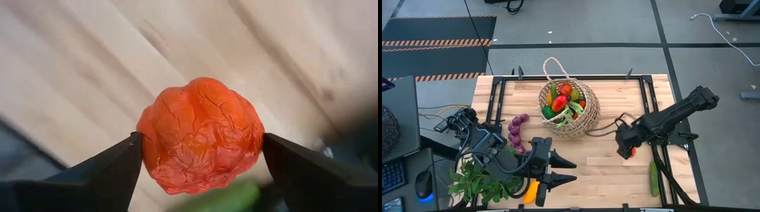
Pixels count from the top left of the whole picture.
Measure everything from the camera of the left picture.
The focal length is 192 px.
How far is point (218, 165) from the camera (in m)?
0.096
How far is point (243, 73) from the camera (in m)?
0.215
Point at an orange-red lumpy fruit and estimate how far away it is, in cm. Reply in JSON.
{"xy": [200, 135], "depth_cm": 9.3}
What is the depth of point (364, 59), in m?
0.196
